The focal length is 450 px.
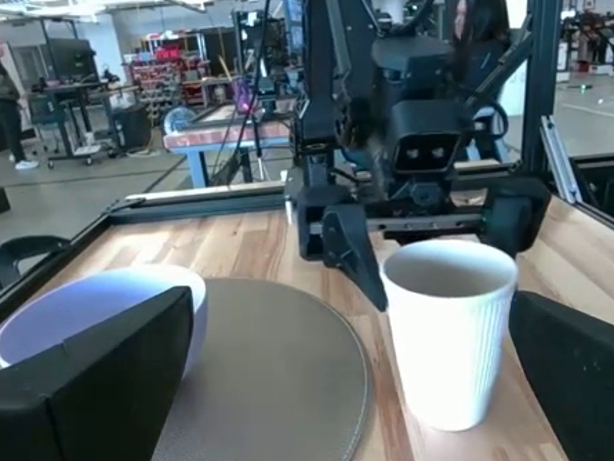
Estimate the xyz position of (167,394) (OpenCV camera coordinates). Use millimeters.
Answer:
(-29, 34, 92)

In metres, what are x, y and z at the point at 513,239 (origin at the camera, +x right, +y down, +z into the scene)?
(0.149, 0.007, 0.317)

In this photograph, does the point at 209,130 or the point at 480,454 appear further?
the point at 209,130

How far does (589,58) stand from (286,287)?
15.701 feet

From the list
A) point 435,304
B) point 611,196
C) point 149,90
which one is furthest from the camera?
point 149,90

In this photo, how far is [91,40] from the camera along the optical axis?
176.81 inches

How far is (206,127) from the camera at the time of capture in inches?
74.73

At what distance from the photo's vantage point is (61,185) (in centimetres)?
451.3

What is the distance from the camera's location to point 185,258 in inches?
24.76

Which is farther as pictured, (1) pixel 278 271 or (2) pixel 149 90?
(2) pixel 149 90

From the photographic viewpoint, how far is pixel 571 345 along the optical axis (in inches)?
3.30

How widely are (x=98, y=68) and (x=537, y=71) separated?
15.699 ft

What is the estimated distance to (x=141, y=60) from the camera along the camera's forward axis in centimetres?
444.4

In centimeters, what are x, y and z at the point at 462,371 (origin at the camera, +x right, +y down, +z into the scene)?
(9.5, 8.6, 26.8)

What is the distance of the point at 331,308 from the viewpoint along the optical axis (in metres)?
0.456

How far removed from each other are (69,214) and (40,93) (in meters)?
1.448

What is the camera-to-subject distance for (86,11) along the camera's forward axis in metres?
4.268

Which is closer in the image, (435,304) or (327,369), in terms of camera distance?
(435,304)

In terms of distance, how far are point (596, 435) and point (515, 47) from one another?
0.779 metres

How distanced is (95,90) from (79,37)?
50.8 centimetres

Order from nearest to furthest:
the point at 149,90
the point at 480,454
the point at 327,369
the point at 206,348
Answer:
the point at 480,454
the point at 327,369
the point at 206,348
the point at 149,90

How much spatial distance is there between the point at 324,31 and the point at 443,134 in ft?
1.185

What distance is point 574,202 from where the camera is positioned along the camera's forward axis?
26.33 inches
